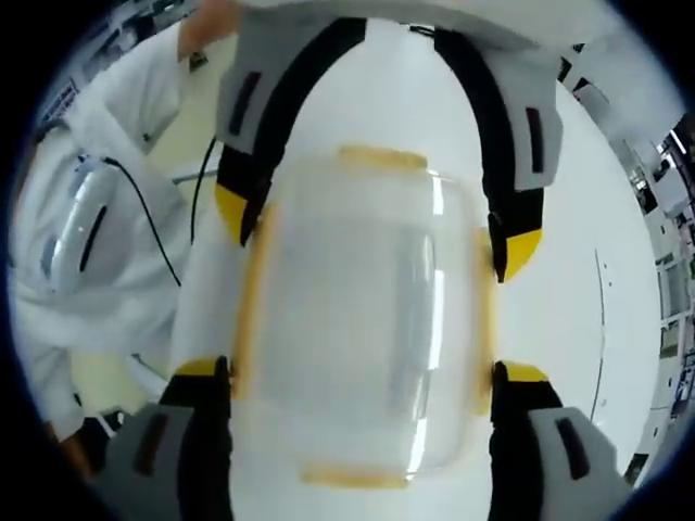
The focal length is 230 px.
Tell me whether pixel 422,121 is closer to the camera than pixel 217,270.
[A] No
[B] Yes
[A] No
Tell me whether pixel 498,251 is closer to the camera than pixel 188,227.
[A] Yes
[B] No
[A] Yes
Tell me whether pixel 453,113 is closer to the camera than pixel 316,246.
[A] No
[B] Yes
[A] No
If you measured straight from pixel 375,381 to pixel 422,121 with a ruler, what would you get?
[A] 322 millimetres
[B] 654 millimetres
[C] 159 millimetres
[A] 322 millimetres
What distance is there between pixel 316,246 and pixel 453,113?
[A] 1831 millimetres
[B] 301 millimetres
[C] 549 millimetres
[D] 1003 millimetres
[B] 301 millimetres
